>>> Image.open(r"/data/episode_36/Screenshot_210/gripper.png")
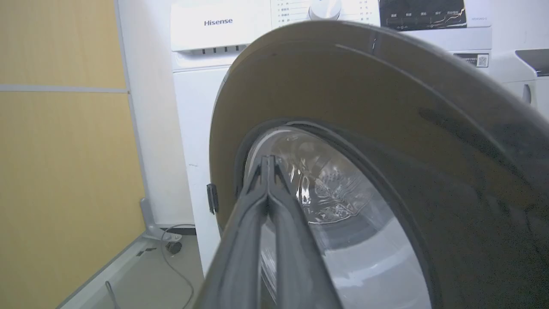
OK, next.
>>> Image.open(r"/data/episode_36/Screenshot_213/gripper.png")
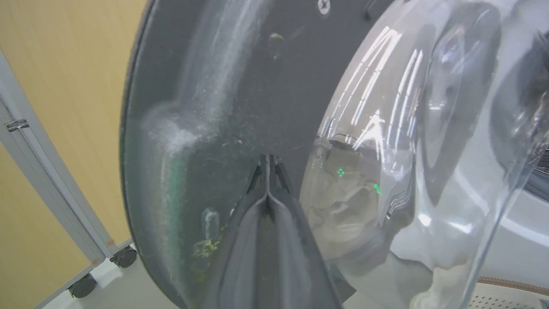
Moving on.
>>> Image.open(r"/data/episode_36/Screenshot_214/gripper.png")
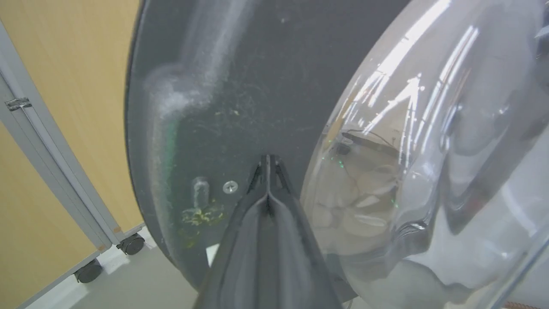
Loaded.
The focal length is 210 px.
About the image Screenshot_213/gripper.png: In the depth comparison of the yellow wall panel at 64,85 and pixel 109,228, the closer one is the yellow wall panel at 64,85.
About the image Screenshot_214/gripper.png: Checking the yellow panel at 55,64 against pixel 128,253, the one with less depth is the yellow panel at 55,64.
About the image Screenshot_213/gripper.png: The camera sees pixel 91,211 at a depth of 576 millimetres.
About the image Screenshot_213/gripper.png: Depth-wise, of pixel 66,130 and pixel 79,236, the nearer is pixel 66,130.
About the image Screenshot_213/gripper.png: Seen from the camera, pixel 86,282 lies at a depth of 607 millimetres.
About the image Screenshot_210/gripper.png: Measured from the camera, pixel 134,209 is 970 millimetres away.
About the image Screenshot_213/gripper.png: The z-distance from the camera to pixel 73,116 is 495 millimetres.
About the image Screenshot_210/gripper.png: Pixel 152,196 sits 1068 millimetres from the camera.
